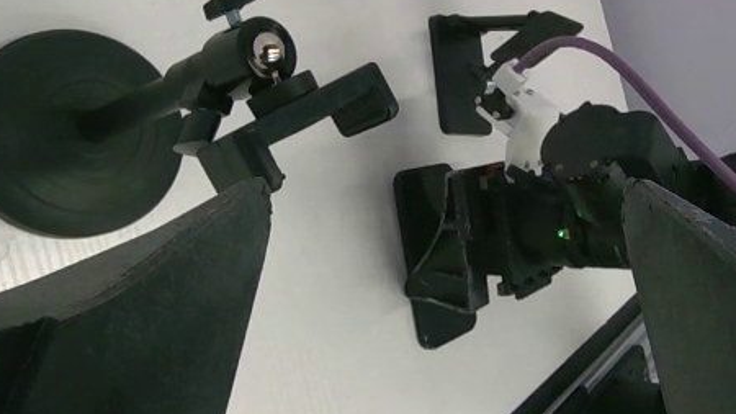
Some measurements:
### how far forward must the claw go to be level with the stand located at <64, 133>
Give it in meters.
0.119m

### Which direction, left or right, aligns the end effector with the stand located at <64, 133>?
left

### What's the approach distance from the fingertips to the phone located at <444, 319>? Give it in meters.
0.123m

### The phone located at <444, 319> sideways from the fingers: how far? Give it in meters.
0.005m left

